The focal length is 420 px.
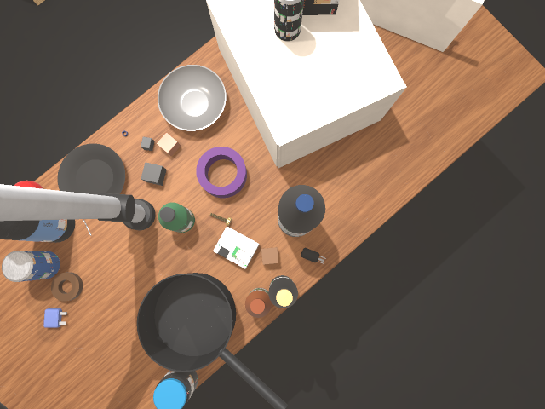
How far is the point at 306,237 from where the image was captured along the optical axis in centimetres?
101.4

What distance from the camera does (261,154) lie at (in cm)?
103.9

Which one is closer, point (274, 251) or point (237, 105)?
point (274, 251)

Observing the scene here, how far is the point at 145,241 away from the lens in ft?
3.329

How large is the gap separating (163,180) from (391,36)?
0.678 m

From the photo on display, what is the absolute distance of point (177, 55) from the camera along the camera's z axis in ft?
6.275

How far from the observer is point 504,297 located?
1778 mm

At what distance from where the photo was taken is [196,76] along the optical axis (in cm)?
104.4

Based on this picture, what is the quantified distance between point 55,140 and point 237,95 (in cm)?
118.9

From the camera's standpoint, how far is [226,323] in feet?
3.238

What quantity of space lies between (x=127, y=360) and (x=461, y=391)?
55.26 inches

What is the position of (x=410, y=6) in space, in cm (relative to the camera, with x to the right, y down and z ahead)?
(31.1, -44.8, 95.7)

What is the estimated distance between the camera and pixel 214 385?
174.1 centimetres

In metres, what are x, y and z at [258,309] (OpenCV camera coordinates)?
(-0.029, 0.215, 0.866)

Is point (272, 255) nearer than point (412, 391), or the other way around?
point (272, 255)

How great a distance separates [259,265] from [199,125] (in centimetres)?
36.8

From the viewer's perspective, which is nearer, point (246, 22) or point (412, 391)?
point (246, 22)
